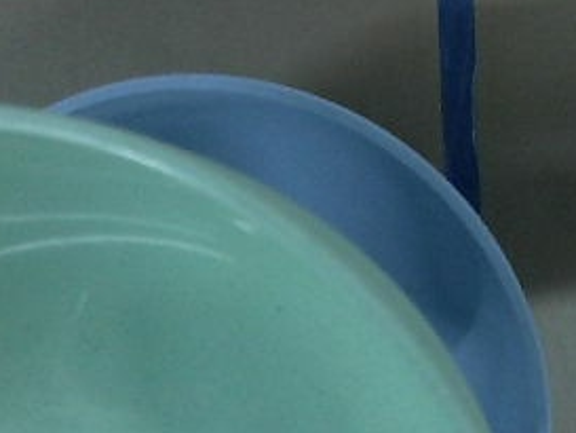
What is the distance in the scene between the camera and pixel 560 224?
0.261 metres

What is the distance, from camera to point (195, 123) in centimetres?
25.2

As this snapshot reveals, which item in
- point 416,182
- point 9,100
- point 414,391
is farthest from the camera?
point 9,100

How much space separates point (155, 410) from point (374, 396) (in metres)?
0.042

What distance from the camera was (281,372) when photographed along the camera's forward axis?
180 millimetres

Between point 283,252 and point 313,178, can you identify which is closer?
point 283,252

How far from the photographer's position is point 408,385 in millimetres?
169

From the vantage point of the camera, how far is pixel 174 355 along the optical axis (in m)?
0.184

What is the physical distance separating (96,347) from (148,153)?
0.039 meters

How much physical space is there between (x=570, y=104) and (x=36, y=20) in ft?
0.494

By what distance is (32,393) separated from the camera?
0.190 meters

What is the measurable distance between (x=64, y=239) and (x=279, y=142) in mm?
88

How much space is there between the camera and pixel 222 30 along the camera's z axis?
10.87 inches

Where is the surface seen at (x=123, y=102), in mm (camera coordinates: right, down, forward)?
(-39, -27, 244)

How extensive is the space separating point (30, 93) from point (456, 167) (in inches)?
4.81

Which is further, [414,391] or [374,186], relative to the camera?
[374,186]

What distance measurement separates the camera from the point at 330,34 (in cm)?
27.0

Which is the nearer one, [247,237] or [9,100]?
[247,237]

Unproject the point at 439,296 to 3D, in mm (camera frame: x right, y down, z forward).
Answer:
(39, 21, 252)

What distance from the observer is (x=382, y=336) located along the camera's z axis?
171 mm

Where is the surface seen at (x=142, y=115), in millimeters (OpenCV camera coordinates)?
(-35, -25, 249)

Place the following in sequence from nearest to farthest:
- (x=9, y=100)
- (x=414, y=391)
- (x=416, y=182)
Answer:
(x=414, y=391) < (x=416, y=182) < (x=9, y=100)
